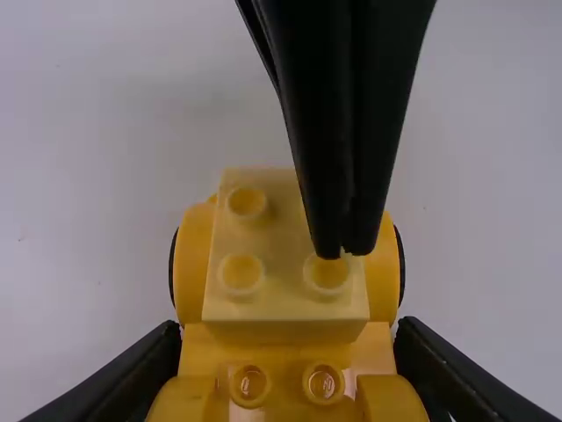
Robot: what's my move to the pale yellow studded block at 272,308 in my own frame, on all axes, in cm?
It needs 0 centimetres to the left, 3 centimetres up and 2 centimetres back.
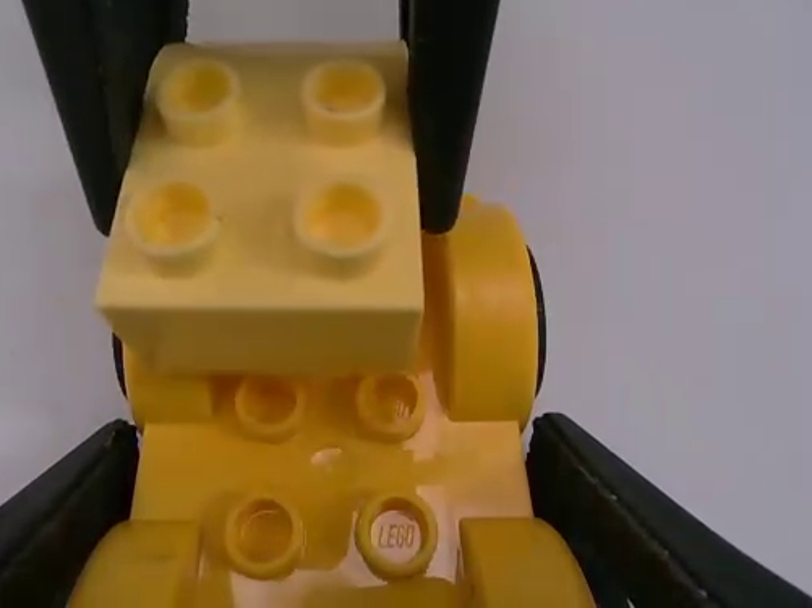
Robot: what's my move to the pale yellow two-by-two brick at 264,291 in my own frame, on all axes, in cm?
It needs 1 centimetre to the left, 4 centimetres up and 2 centimetres back.
